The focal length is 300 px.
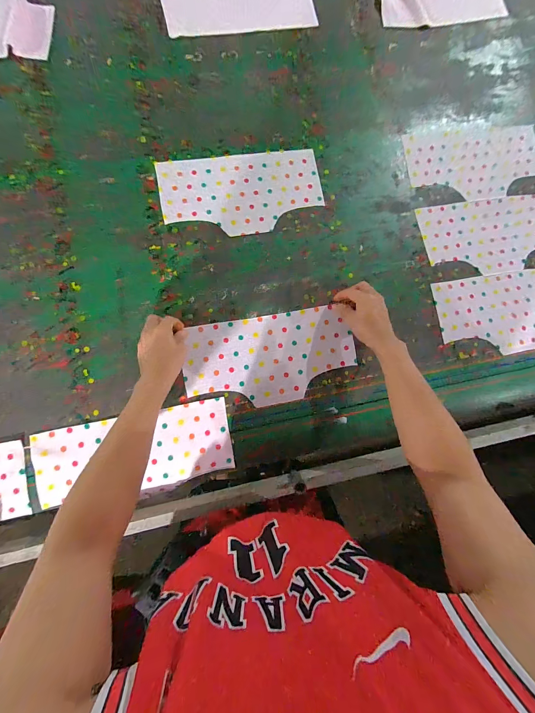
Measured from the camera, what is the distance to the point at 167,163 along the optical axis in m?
0.58

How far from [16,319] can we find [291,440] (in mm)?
538

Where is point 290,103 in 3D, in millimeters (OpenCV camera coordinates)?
(48, -540, 630)

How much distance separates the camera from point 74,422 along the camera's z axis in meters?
0.51

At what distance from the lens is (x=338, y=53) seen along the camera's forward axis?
2.162 feet

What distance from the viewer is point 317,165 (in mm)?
615

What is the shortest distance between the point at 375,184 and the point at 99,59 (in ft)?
2.05

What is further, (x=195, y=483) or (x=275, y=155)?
(x=275, y=155)

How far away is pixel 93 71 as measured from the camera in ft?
1.97

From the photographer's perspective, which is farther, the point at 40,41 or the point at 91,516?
the point at 40,41

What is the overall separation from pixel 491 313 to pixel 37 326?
881 mm

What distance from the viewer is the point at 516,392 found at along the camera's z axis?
597 mm

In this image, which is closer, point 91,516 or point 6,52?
point 91,516

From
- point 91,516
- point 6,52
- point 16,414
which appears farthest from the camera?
point 6,52

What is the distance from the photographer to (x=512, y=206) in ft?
2.11

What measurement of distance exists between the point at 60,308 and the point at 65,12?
0.61 meters

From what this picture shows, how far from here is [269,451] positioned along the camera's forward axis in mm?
543

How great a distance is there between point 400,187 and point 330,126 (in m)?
0.20

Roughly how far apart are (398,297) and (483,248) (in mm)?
218

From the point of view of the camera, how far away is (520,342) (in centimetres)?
61.6

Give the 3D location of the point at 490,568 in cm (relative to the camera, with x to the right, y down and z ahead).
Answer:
(22.0, 20.9, 29.2)

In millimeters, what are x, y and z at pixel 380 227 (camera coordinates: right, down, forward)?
(238, -273, 623)

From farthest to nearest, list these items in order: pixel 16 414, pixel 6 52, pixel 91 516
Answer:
pixel 6 52 → pixel 16 414 → pixel 91 516
